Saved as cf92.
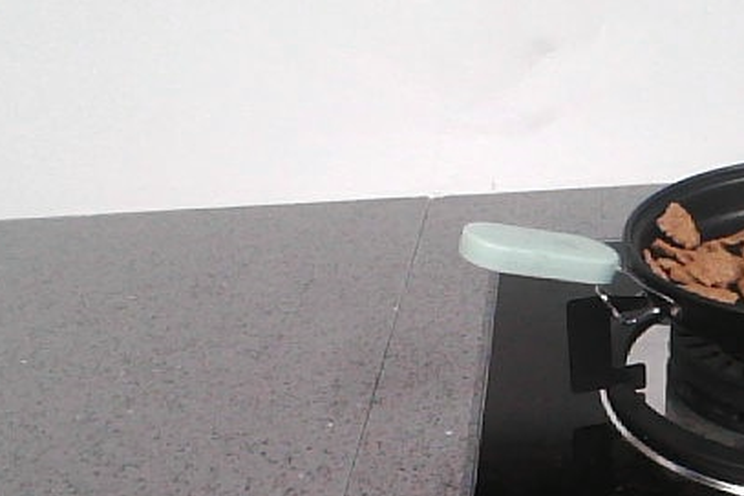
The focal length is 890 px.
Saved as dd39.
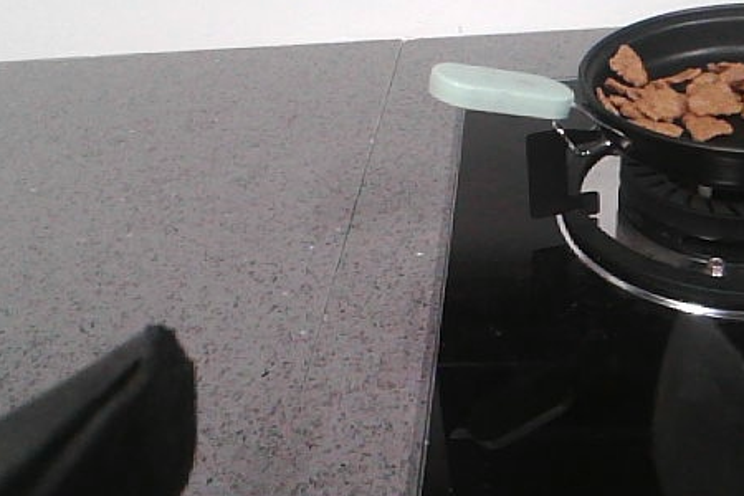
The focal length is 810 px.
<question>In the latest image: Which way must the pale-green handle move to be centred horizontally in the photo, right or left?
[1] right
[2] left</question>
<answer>[2] left</answer>
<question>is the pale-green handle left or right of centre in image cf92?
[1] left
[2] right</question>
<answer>[2] right</answer>
